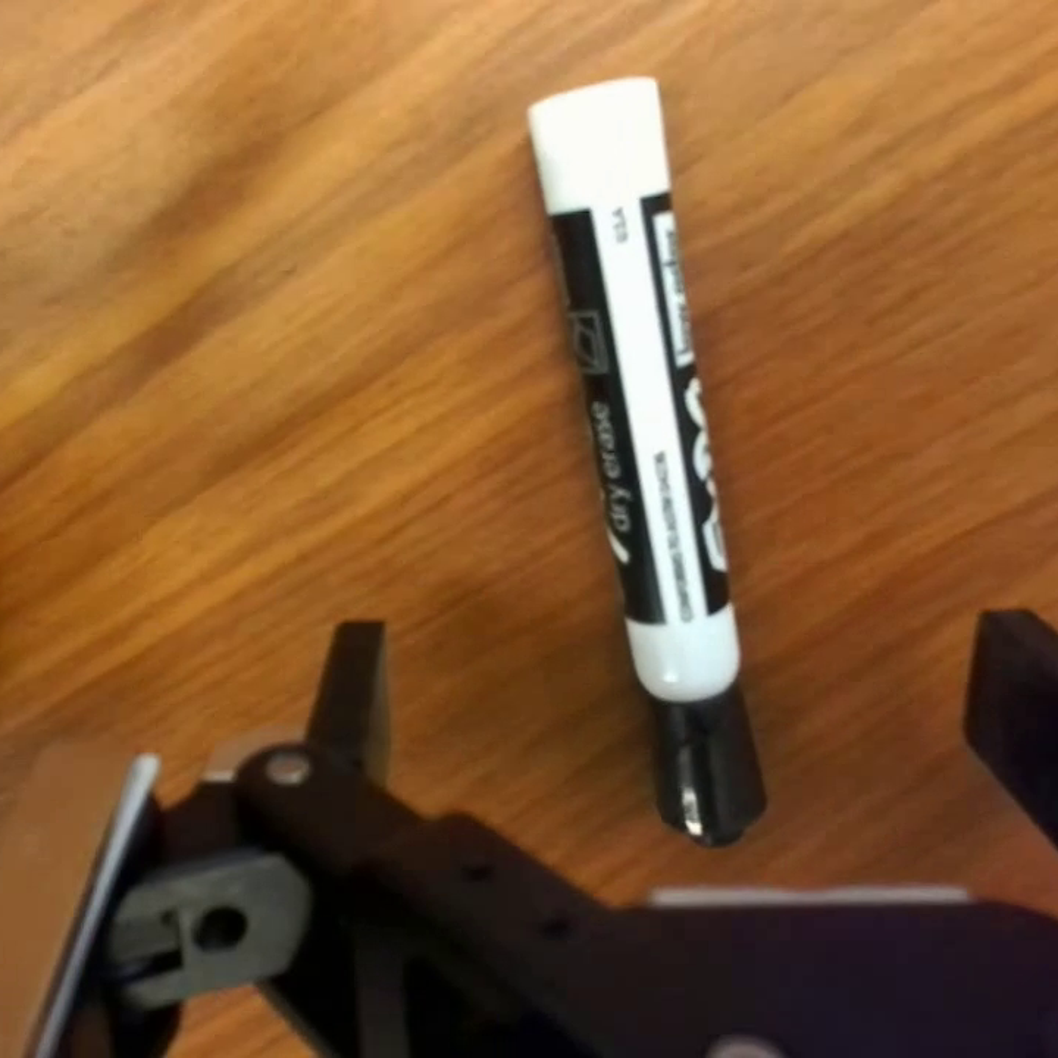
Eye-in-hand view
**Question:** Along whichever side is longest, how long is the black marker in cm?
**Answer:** 12.7cm

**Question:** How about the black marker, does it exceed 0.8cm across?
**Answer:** yes

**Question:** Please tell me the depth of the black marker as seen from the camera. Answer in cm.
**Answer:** 16.9cm

